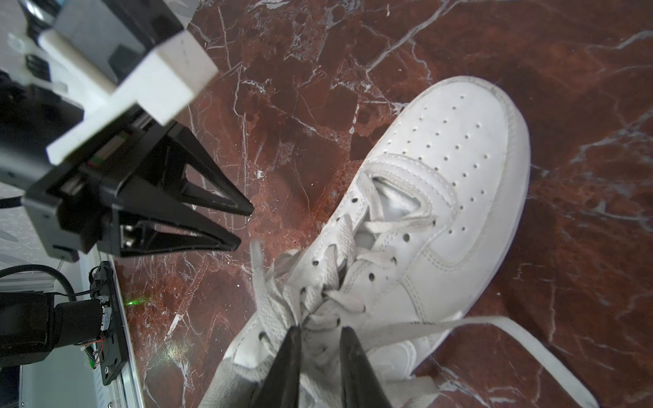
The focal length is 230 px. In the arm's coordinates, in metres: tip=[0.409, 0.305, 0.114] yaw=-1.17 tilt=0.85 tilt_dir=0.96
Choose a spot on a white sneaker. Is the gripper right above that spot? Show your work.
White sneaker: pixel (400, 264)
Where the gripper would land: (326, 331)
Error right in the image ≈ 0.029 m
Error up in the image ≈ 0.027 m
Image right, in the arm's axes = (cos(yaw), sin(yaw)) = (cos(-1.17), sin(-1.17)) = (0.390, -0.921)
Image up, in the arm's axes = (-sin(yaw), cos(yaw)) = (0.921, 0.390)
Move = error right · image right + error up · image up = 0.029 · (0.390, -0.921) + 0.027 · (0.921, 0.390) = (0.036, -0.016) m
Goal = tip + move = (0.409, 0.305) + (0.036, -0.016) = (0.445, 0.289) m
Distance to move = √(0.036² + (-0.016)²) = 0.039 m
Lined up (within 0.02 m)? 0.039 ≥ 0.02, so no
